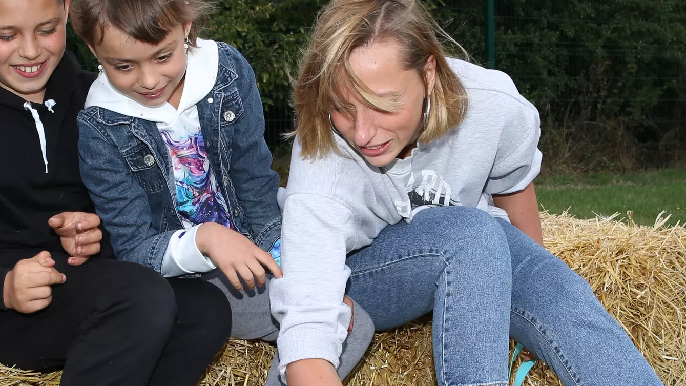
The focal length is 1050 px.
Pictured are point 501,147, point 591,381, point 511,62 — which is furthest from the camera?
point 511,62

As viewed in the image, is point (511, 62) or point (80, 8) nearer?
point (80, 8)

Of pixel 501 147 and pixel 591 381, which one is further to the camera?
pixel 501 147

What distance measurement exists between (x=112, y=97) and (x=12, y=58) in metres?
0.33

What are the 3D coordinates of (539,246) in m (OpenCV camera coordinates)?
(0.63, 0.17, 3.41)

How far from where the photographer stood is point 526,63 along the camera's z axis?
42.6 ft

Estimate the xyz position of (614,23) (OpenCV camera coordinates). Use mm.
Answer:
(3404, -2106, 13549)

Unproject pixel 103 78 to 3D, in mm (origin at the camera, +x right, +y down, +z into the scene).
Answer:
(-757, -358, 3358)

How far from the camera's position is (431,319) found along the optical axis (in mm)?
3800

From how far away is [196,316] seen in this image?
3186 millimetres

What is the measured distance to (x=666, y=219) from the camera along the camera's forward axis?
25.6 ft

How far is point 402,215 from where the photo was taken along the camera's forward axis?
3.35 meters

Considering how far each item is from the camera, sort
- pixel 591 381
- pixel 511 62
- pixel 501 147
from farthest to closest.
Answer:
1. pixel 511 62
2. pixel 501 147
3. pixel 591 381

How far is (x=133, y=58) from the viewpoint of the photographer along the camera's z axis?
10.3 feet

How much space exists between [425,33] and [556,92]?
1046cm

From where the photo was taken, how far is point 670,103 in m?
14.1

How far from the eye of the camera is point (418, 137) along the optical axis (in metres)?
3.20

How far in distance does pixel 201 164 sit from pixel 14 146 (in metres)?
0.59

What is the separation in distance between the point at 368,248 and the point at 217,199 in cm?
54

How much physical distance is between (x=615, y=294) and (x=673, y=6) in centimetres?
1053

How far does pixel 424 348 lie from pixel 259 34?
23.5ft

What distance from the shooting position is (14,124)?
3358mm
